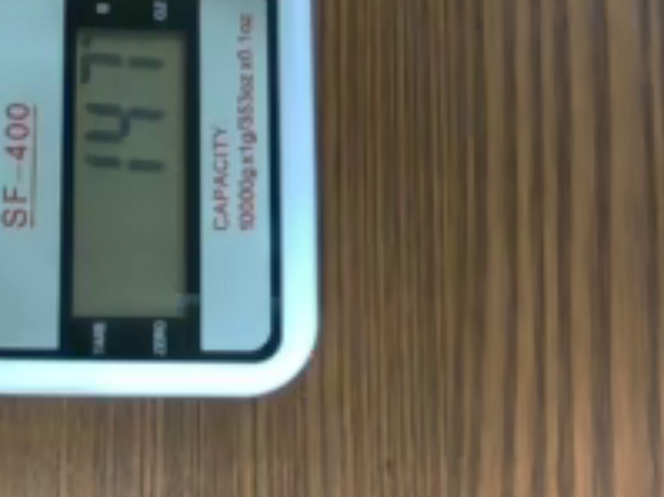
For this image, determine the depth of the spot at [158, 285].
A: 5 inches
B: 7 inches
B: 7 inches
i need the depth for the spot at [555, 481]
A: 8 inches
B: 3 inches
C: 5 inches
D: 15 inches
A: 8 inches
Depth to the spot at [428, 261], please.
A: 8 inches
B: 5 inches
A: 8 inches
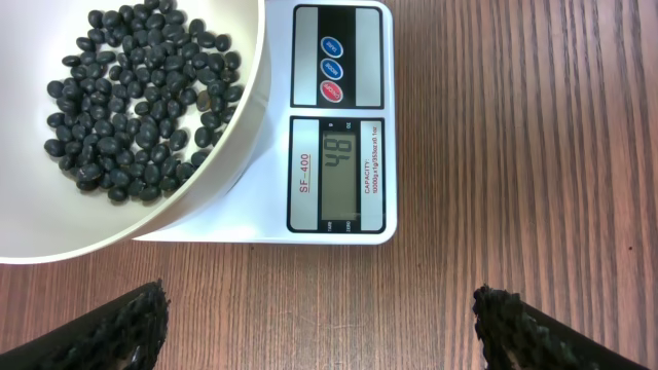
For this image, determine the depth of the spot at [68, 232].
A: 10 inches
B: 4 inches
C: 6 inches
C: 6 inches
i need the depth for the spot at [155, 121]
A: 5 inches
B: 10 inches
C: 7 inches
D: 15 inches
C: 7 inches
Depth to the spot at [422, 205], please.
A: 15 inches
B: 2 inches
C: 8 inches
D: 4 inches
C: 8 inches
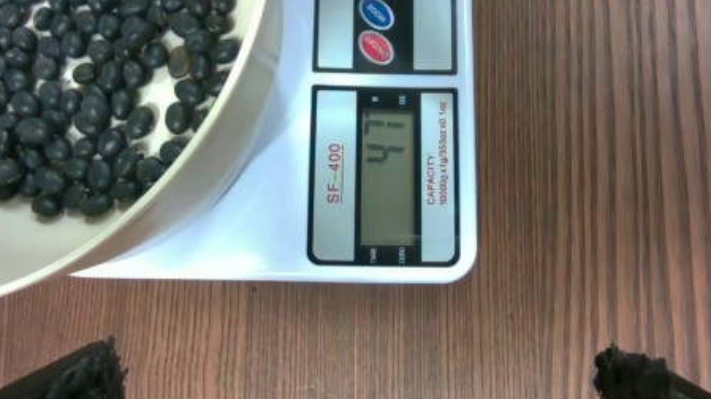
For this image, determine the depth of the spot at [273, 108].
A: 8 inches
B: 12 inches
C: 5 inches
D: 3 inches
A: 8 inches
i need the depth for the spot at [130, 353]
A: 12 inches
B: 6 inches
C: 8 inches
C: 8 inches
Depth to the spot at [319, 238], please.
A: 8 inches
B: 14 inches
A: 8 inches
